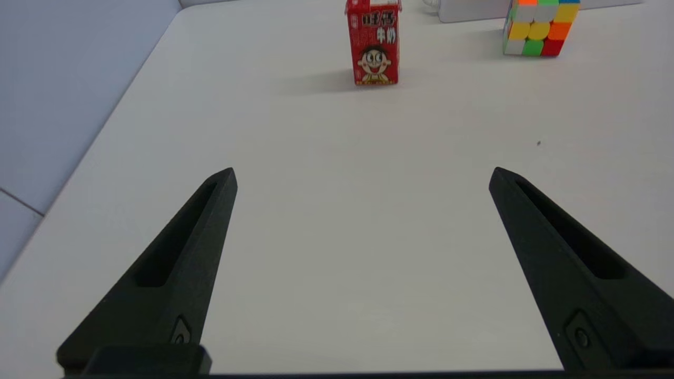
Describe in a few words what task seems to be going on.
Reaching for tabletop objects
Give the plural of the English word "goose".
Geese
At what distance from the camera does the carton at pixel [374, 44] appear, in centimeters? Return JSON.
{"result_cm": 33.9}
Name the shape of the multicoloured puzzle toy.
A cube
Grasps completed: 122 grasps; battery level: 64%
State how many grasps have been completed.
122 grasps have been completed.
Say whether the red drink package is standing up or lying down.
The red drink package is standing upright.
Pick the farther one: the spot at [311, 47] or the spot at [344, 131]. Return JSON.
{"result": "spot at [311, 47]"}
